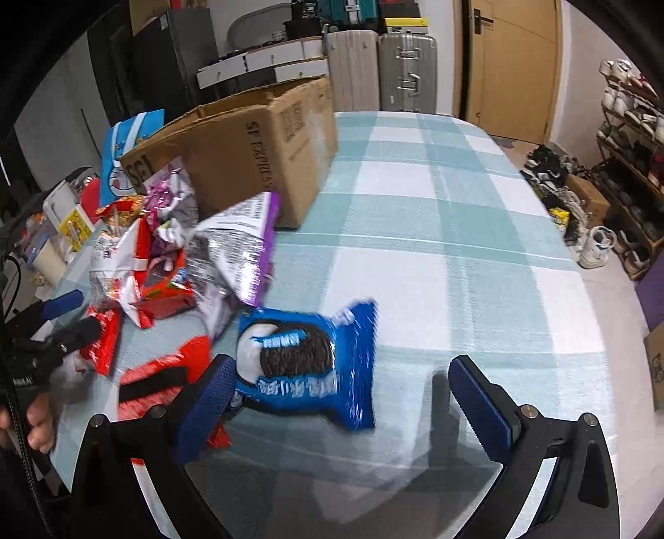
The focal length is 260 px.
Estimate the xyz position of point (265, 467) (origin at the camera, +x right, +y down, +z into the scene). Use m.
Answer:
(-0.041, 0.096, 0.107)

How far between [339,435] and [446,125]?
1.698 feet

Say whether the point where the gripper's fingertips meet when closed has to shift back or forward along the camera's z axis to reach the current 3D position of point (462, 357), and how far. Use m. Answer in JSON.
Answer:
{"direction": "back", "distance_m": 0.024}

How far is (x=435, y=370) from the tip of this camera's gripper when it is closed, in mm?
53

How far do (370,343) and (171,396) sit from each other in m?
0.11

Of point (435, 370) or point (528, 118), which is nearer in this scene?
point (435, 370)

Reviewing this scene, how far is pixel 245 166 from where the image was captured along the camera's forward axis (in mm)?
170

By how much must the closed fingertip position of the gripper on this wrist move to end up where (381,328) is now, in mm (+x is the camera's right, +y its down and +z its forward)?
(22, -11, 25)

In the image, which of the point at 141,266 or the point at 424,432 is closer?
the point at 424,432

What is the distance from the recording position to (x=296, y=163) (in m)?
0.18

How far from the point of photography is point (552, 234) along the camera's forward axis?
0.19 m

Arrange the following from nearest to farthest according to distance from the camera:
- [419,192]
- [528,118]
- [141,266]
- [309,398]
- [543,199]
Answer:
[309,398] → [141,266] → [419,192] → [543,199] → [528,118]

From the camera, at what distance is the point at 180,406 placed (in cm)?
6.5

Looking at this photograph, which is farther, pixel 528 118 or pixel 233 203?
pixel 528 118

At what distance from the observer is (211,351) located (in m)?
0.15

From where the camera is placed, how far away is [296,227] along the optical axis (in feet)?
0.71

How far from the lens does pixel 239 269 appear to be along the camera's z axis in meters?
0.13

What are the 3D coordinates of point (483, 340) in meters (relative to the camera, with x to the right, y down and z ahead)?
(0.088, 0.033, 0.140)

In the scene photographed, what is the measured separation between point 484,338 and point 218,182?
0.772 ft

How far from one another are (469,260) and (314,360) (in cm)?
14.1

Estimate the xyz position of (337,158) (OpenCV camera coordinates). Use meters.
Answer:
(-0.008, -0.170, 0.306)

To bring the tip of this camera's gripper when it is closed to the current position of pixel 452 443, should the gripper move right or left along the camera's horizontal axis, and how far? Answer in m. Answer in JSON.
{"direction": "right", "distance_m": 0.056}

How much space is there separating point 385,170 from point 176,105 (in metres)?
2.79

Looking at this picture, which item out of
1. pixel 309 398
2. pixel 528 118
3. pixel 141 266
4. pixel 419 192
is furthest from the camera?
pixel 528 118

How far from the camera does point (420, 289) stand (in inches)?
6.65

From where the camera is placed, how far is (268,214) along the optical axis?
0.529ft

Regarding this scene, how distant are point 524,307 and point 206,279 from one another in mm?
218
